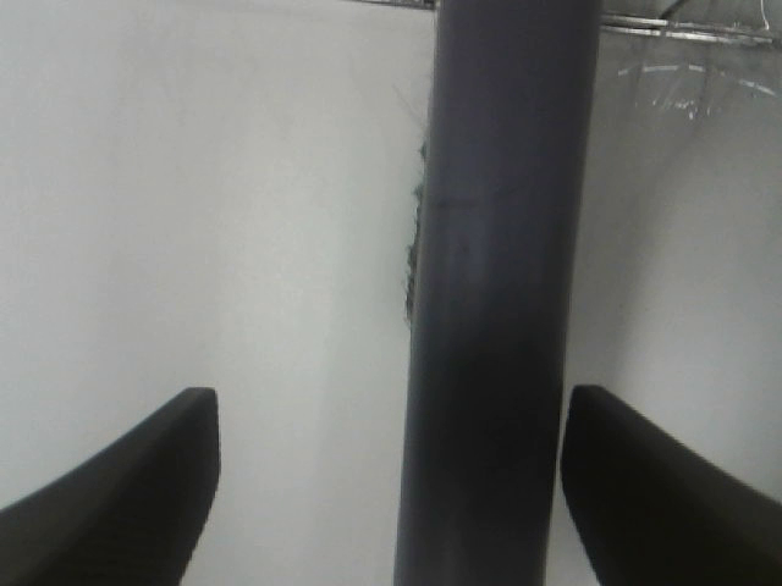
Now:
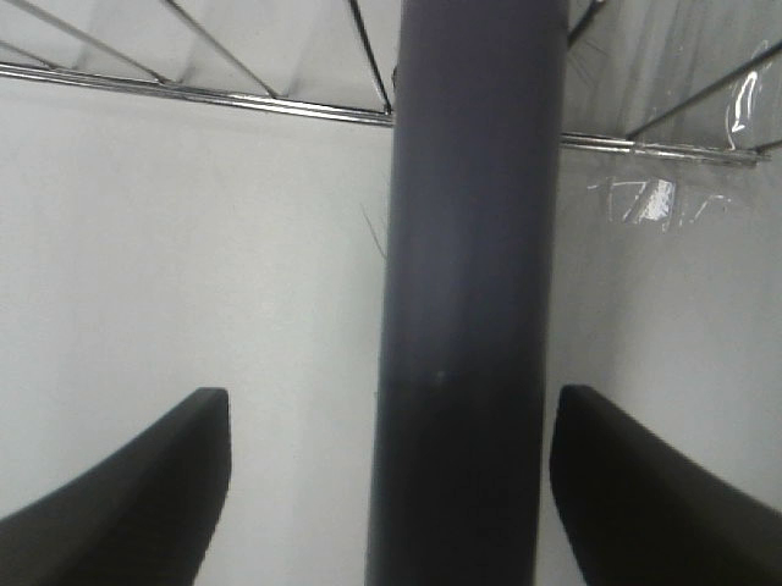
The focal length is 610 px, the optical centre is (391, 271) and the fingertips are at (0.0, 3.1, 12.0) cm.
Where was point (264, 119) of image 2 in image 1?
[296, 0]
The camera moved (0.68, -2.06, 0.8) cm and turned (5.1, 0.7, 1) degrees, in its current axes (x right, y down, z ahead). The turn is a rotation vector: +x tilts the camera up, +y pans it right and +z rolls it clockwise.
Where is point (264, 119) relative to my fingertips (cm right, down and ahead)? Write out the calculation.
Match in image 1: (296, 0)
Lens distortion: small
Without the rotation = (296, 0) rotated by (-5.1, -0.7, -1) degrees = (288, 64)
Disparity in y = 64 - 119 = -55 px
Pixels from centre = 64 - 271 = -207 px
Depth = (focal length × move down - pixels from centre × move ahead) / disparity = (610 × (-2.06) - (-207) × 0.8) / (-55) = (-1256.6 - (-165.6)) / (-55) = -1091 / (-55) = 19.8 cm
Right of the camera = (x - centre x) × depth / focal length = (264 - 391) × 19.8 / 610 = -4.1 cm
Down from the camera = (y - centre y) × depth / focal length = (119 - 271) × 19.8 / 610 = -4.9 cm
From the fingertips = (right, down, depth) - fingertips = (-4.1, -4.9, 19.8) - (0.0, 3.1, 12.0) = (-4.1, -8.0, 7.8) cm
Between the fingers? no
